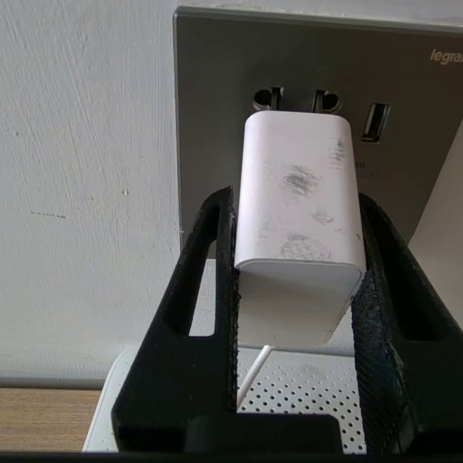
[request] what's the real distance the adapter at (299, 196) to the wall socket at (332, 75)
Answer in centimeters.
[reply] Around 4.2cm.
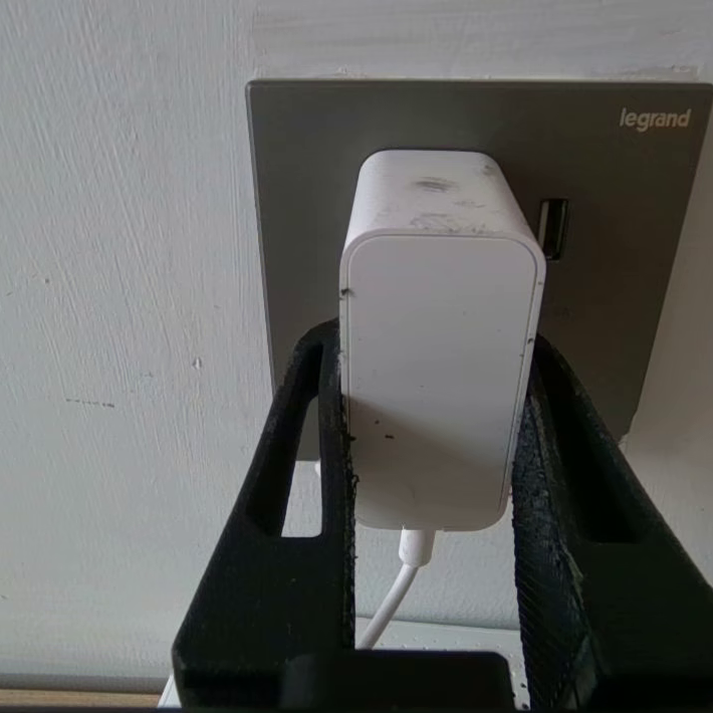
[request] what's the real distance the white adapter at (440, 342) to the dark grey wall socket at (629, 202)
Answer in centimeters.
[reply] Around 5.9cm.
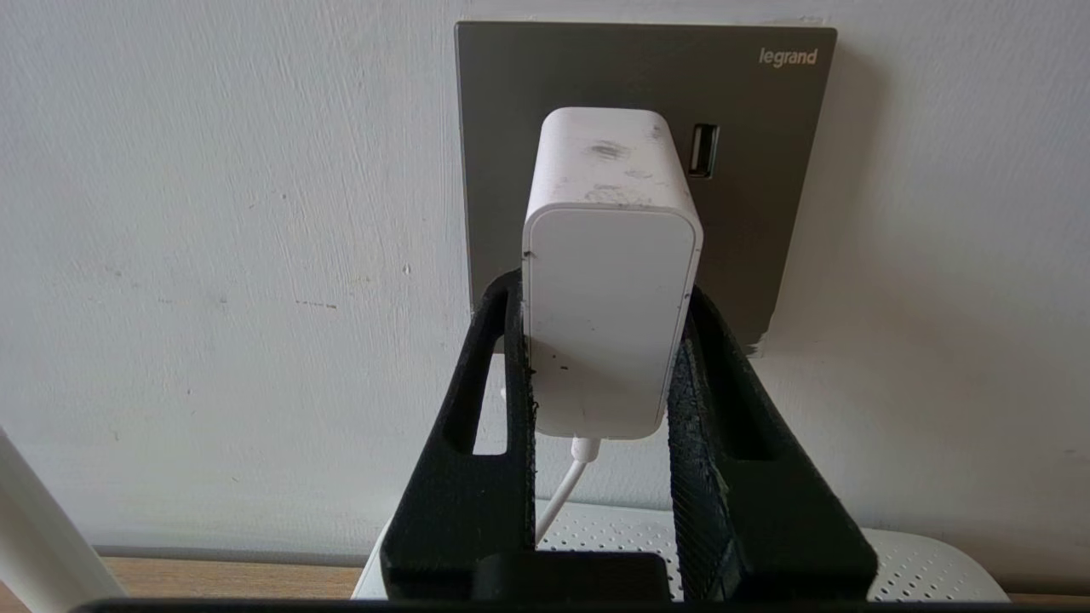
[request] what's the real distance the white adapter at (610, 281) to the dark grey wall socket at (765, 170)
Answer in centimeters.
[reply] Around 6.8cm.
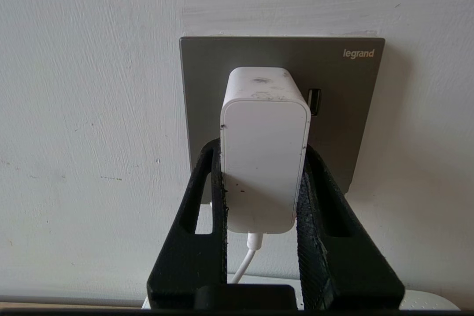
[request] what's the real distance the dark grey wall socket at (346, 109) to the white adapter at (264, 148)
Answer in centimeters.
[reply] Around 5.9cm.
